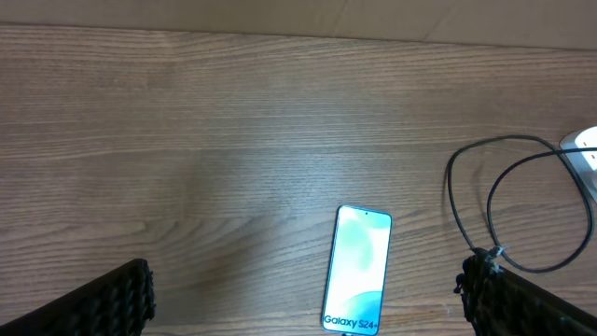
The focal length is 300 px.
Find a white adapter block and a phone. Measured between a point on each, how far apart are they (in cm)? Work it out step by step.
White adapter block: pixel (581, 139), depth ≈ 45.2 cm
Phone: pixel (351, 316), depth ≈ 38.2 cm
Offset across the image ≈ 42.8 cm
Depth offset = 45.2 - 38.2 = 7.0 cm
Distance = √(offset across the image² + depth offset²) = √(42.8² + 7.0²) = 43.4 cm
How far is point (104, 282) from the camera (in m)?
0.066
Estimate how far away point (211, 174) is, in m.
0.389
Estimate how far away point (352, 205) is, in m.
0.409
